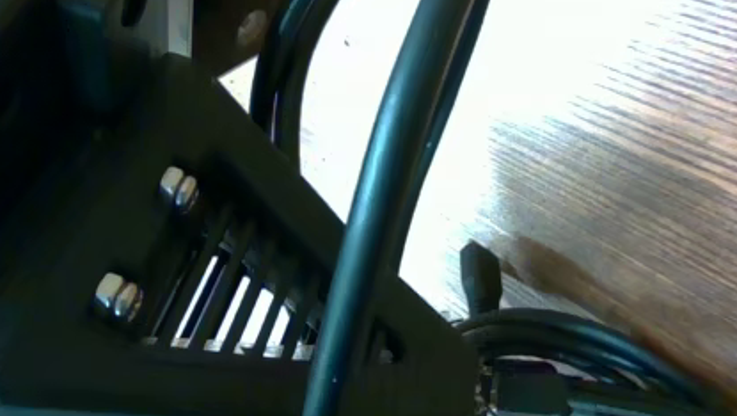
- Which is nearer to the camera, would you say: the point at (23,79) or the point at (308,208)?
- The point at (23,79)
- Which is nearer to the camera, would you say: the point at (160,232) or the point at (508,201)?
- The point at (160,232)
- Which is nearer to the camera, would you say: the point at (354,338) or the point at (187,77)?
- The point at (354,338)
